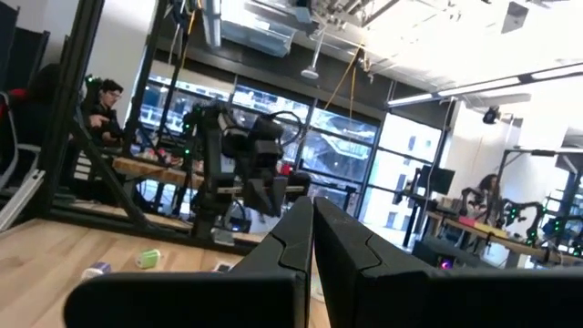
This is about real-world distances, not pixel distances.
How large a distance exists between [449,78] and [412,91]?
2.038ft

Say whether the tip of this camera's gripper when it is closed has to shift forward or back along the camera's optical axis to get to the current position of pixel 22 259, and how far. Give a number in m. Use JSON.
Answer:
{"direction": "forward", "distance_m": 0.377}

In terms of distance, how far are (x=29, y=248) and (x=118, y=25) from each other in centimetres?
330.8

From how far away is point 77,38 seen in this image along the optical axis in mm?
640

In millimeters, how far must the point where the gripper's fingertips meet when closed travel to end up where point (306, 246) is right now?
41

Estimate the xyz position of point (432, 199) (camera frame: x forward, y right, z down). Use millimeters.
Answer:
(3687, 1782, 479)

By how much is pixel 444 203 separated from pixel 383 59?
2.145 meters

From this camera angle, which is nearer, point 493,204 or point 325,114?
point 493,204

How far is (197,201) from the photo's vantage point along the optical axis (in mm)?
728

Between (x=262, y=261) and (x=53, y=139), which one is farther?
(x=53, y=139)

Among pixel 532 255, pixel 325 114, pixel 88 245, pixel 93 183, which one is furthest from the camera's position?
pixel 325 114

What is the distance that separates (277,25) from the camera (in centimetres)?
374.6

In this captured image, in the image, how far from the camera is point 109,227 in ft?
2.249

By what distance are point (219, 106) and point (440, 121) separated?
4.844 meters

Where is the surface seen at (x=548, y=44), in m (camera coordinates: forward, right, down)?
(3.056, 2.705, -1.216)

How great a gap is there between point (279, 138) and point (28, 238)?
20.19 inches

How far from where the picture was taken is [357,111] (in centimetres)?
454.9

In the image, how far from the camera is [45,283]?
44.0 cm

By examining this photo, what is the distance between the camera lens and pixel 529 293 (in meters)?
0.036

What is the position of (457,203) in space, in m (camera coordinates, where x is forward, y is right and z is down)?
(3.606, 2.060, 0.526)

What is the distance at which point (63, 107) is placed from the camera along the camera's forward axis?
64.0 cm

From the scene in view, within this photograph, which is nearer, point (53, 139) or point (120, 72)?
point (53, 139)

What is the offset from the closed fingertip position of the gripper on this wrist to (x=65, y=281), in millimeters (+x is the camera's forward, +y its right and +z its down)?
(348, -362, 171)

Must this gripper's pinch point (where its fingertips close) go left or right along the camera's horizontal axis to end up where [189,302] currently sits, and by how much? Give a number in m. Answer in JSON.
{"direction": "left", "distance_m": 0.023}

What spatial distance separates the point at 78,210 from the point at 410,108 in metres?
4.778

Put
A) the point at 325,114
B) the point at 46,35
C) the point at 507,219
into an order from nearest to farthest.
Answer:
the point at 46,35, the point at 507,219, the point at 325,114

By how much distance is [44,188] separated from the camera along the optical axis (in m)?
0.641
